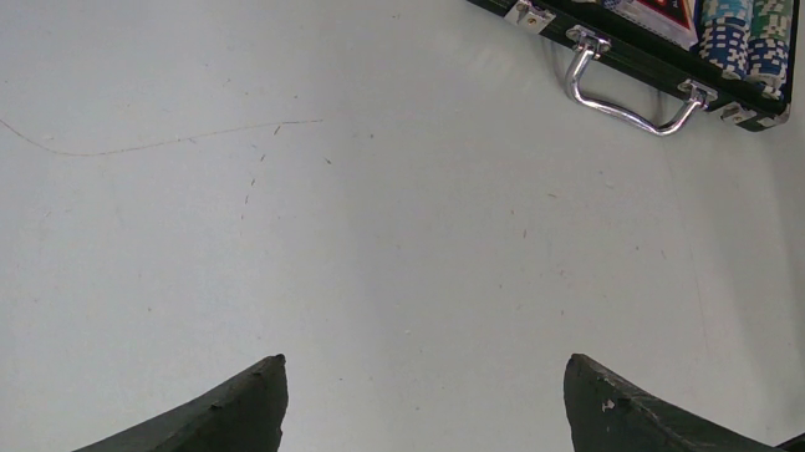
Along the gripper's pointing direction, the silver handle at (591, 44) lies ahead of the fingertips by 29 cm.
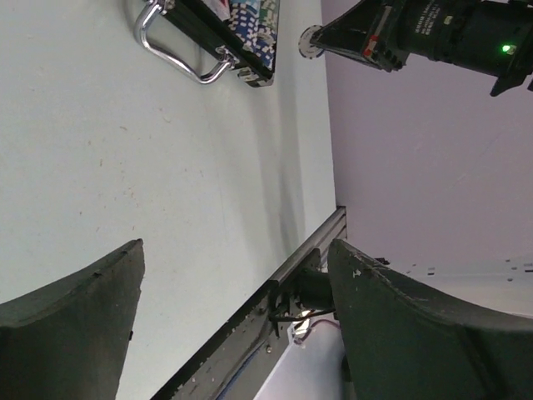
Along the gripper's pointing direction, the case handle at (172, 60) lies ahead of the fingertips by 23 cm.
